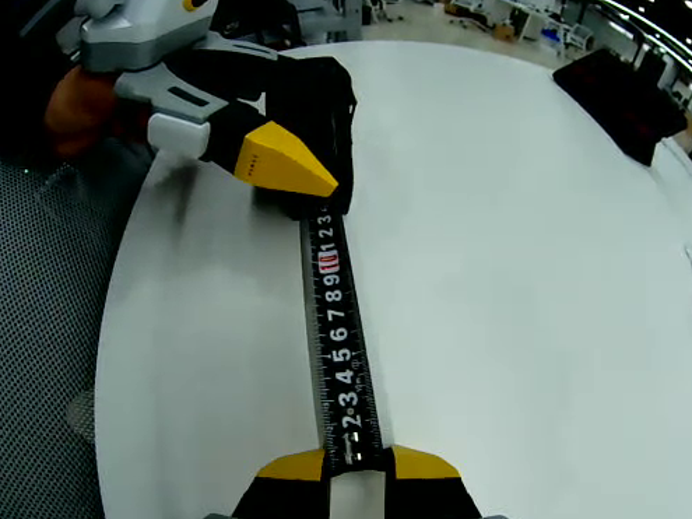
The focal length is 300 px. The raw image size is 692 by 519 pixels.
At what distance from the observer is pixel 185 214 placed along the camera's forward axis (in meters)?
0.200

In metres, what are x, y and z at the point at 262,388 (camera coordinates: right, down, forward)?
(-0.042, 0.062, 0.133)

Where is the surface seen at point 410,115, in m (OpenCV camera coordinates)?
(0.057, -0.135, 0.247)

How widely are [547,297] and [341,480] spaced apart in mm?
155

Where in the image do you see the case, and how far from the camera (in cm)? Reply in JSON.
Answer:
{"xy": [316, 101], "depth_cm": 15.1}

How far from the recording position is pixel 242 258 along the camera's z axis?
0.174 m

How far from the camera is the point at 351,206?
0.190 m

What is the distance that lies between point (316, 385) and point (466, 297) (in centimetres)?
9.2

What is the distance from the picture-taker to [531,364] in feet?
0.427

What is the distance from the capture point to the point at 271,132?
0.448 feet

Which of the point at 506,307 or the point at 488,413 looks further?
the point at 506,307

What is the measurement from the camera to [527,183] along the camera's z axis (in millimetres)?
200

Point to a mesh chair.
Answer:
(6,367)

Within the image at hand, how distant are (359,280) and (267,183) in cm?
7.1

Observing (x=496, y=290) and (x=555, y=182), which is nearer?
(x=496, y=290)

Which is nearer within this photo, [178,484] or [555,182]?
[178,484]

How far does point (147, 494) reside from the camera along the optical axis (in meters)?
0.098

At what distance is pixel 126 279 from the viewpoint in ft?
0.571

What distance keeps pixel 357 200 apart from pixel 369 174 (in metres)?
0.028

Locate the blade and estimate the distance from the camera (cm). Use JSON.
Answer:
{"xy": [337, 344], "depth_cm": 11.9}
